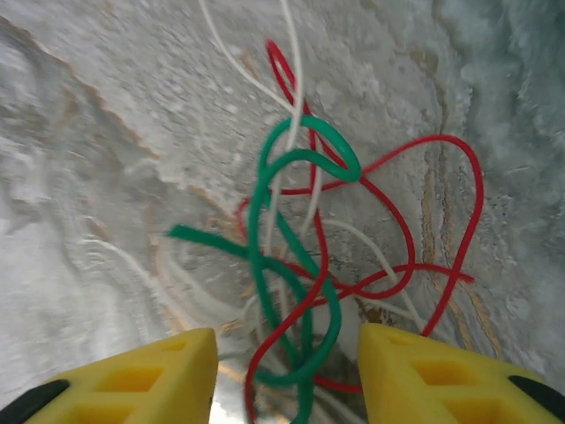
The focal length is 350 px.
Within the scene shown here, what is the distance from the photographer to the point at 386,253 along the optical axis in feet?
0.36

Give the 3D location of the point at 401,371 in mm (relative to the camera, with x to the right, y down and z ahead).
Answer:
(23, 31, 66)

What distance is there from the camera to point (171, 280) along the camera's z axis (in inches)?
4.83

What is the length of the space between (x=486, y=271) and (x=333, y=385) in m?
0.06

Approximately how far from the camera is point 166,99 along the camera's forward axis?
0.13m

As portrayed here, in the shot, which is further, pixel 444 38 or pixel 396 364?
pixel 444 38

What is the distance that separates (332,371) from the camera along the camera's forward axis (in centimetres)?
10.8

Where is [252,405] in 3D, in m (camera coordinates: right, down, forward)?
(-0.010, 0.063, 0.112)

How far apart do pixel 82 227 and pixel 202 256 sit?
5.2 cm

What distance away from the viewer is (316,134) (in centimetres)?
11.8

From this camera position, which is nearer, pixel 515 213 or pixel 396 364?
pixel 396 364

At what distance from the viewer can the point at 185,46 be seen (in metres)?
0.13

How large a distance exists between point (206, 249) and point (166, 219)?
0.064 feet

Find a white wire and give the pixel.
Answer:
(298,87)

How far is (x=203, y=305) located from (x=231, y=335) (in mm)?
14

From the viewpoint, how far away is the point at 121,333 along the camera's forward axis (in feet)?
0.41

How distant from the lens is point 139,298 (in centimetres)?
12.5

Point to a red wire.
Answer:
(477, 202)

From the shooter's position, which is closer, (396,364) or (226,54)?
(396,364)
